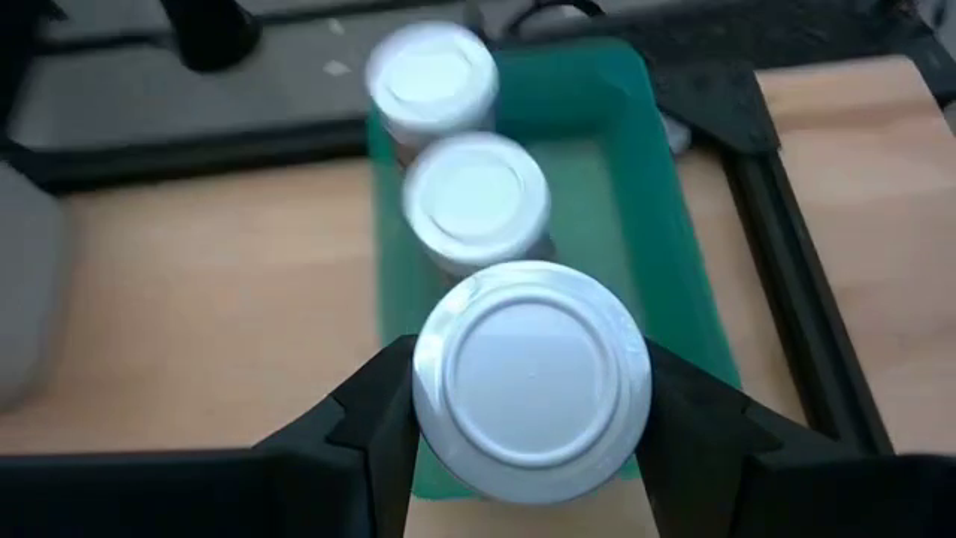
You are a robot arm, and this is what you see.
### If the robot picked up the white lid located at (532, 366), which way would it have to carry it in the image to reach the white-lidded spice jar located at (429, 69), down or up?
Up

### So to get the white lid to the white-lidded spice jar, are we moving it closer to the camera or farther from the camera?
Farther

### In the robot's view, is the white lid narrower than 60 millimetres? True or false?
True

